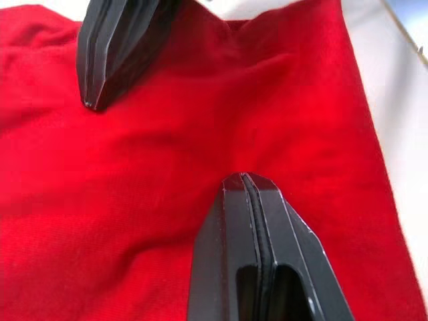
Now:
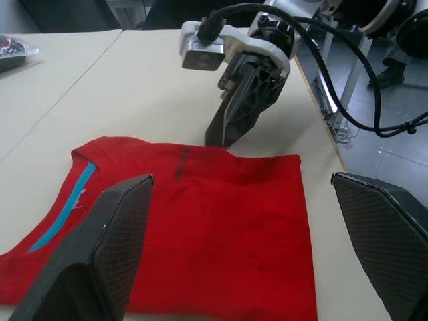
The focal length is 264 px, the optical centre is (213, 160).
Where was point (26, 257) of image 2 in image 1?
out of view
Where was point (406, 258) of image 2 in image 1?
on the gripper
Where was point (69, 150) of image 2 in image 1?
out of view
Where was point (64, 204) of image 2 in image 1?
out of view
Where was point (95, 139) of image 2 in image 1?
out of view
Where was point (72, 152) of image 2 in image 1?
out of view
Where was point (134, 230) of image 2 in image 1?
on the gripper
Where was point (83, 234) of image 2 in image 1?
on the gripper
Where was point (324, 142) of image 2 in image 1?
out of view
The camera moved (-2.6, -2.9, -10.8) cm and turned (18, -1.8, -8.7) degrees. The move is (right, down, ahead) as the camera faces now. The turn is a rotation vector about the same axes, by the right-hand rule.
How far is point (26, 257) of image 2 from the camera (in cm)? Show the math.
Match in image 1: out of view, so can't triangulate
Depth ≈ 21.0 cm
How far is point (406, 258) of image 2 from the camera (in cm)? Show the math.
Match in image 1: it moves with the camera, so can't triangulate
Depth ≈ 6.3 cm
